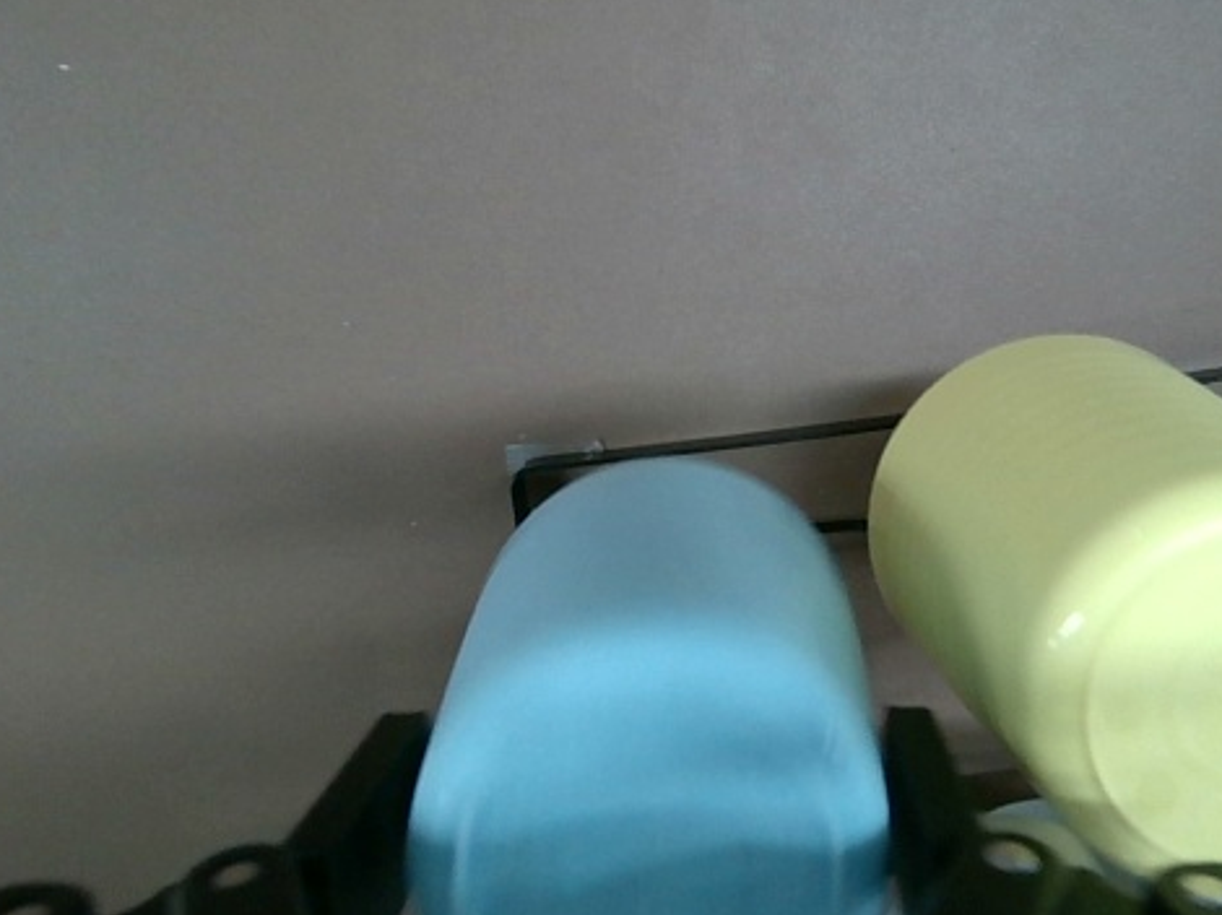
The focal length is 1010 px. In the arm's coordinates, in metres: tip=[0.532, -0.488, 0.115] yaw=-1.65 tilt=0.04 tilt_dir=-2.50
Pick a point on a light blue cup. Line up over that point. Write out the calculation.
Light blue cup: at (648, 734)
Going straight down, the gripper lands at: (659, 748)
Error right in the image ≈ 0.001 m
Error up in the image ≈ 0.023 m
Image right, in the arm's axes = (cos(yaw), sin(yaw)) = (cos(-1.65), sin(-1.65)) = (-0.079, -0.997)
Image up, in the arm's axes = (-sin(yaw), cos(yaw)) = (0.997, -0.079)
Move = error right * image right + error up * image up = 0.001 * (-0.079, -0.997) + 0.023 * (0.997, -0.079) = (0.023, -0.003) m
Target = tip + move = (0.532, -0.488) + (0.023, -0.003) = (0.555, -0.491) m
Distance to move = sqrt(0.023^2 + (-0.003)^2) = 0.023 m
Lined up before moving (within 0.02 m)? 0.023 >= 0.02, so no
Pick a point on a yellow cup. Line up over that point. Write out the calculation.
Yellow cup: at (1171, 601)
Going straight down, the gripper lands at: (659, 748)
Error right in the image ≈ 0.067 m
Error up in the image ≈ 0.034 m
Image right, in the arm's axes = (cos(yaw), sin(yaw)) = (cos(-1.65), sin(-1.65)) = (-0.079, -0.997)
Image up, in the arm's axes = (-sin(yaw), cos(yaw)) = (0.997, -0.079)
Move = error right * image right + error up * image up = 0.067 * (-0.079, -0.997) + 0.034 * (0.997, -0.079) = (0.029, -0.069) m
Target = tip + move = (0.532, -0.488) + (0.029, -0.069) = (0.561, -0.557) m
Distance to move = sqrt(0.029^2 + (-0.069)^2) = 0.075 m
Lined up before moving (within 0.02 m)? 0.075 >= 0.02, so no
